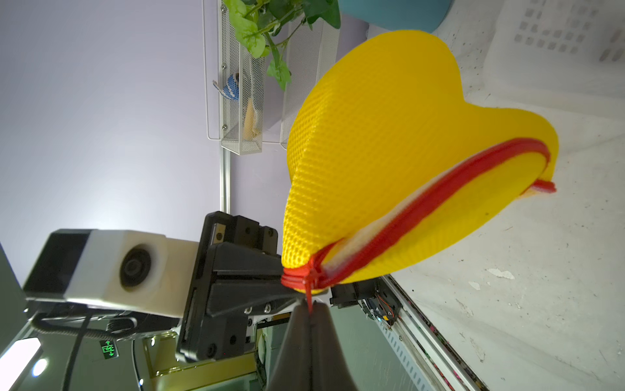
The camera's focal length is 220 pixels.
What's the range from the camera to point (x=183, y=13) (metres)?
~0.506 metres.

Is point (x=316, y=271) more in the foreground than point (x=274, y=187)?
Yes.

distance camera point (x=170, y=168)
Measure in metres.
~0.625 metres.

Where along the depth axis is point (x=120, y=170), counting from the camera (metres)?
~0.590 metres.

If I'm looking through this camera, how far away is point (x=387, y=50) (metres)?
~0.120 metres.

